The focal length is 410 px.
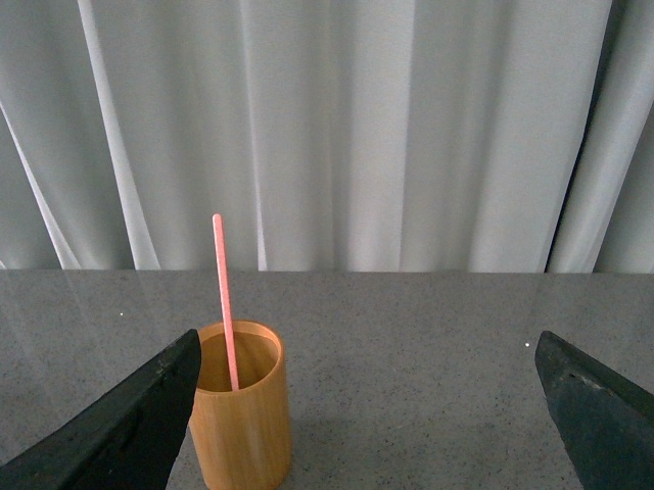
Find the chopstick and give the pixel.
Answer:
(226, 300)

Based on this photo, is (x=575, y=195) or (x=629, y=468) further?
(x=575, y=195)

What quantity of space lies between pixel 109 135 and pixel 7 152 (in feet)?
0.60

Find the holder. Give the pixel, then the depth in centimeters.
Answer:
(240, 419), 28.8 centimeters

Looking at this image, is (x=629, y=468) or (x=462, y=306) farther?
(x=462, y=306)

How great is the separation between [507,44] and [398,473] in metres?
0.50

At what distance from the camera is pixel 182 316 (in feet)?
1.83

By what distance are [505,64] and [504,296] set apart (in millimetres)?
313

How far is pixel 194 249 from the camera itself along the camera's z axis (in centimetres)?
65.4

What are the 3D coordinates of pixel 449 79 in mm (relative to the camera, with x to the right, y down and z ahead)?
(153, -216, 510)

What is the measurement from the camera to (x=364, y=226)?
619 mm

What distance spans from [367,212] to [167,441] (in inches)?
21.25

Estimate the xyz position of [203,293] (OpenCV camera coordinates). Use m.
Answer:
(-0.184, 0.064, 0.604)

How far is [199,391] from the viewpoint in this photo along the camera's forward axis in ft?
0.91

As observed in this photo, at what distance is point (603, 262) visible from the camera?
0.65 meters

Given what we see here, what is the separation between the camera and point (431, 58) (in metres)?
0.49

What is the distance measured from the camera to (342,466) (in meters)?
0.37

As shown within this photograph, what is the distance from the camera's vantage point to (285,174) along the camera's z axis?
1.885 ft

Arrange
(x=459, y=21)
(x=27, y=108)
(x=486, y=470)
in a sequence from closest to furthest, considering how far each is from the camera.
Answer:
(x=486, y=470), (x=459, y=21), (x=27, y=108)
